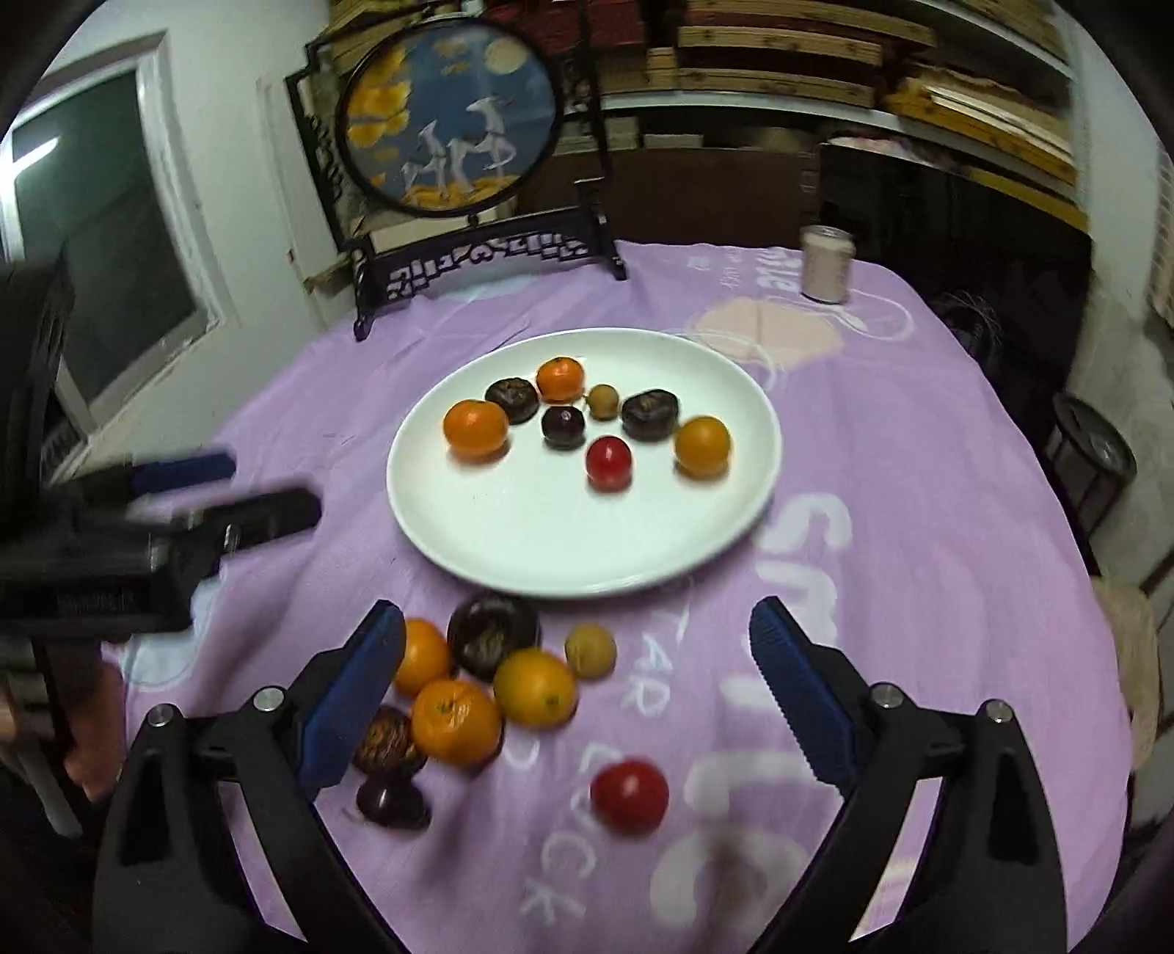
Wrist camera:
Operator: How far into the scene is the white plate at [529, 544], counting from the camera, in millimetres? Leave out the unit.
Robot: 257
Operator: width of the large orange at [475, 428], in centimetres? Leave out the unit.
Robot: 4.4
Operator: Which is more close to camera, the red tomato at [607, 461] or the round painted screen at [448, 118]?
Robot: red tomato
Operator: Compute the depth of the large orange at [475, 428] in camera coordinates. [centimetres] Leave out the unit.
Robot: 28.9
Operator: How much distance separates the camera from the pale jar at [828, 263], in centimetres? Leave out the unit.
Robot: 42.9
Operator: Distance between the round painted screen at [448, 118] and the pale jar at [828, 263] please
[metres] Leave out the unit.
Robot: 0.509
